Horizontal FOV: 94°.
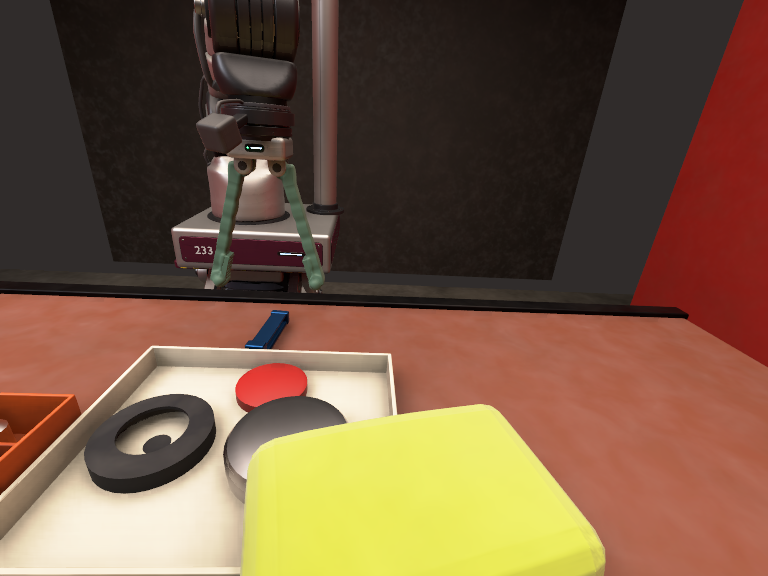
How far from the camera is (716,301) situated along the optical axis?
1.350m

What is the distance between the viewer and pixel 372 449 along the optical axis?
246mm

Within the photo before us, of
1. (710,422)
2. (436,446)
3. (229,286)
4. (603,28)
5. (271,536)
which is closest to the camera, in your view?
(271,536)

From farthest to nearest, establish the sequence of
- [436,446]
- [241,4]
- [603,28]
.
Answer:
[603,28] → [241,4] → [436,446]

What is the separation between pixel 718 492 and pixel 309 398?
35.3 cm

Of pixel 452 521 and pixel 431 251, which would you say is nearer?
pixel 452 521

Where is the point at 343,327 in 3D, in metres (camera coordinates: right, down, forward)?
(-0.057, 0.056, 0.507)

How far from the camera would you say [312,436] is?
0.836 ft

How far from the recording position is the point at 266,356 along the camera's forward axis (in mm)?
396

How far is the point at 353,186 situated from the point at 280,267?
7.278ft

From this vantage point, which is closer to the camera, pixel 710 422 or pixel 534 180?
pixel 710 422

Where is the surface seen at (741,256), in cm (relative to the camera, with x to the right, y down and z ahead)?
(125.7, -11.1, 126.8)

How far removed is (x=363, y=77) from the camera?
2.503m

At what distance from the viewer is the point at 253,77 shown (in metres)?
0.331

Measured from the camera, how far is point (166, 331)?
46.8 cm

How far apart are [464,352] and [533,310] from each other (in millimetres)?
190

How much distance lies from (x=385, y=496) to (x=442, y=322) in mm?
344

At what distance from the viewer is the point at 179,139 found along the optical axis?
2.600 meters

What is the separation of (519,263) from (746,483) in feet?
9.725

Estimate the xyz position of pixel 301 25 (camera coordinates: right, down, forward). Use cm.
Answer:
(-54.2, -172.3, 236.7)

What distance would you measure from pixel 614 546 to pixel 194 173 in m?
3.089

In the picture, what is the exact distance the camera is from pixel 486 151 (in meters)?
2.738

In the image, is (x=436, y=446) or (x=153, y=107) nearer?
(x=436, y=446)
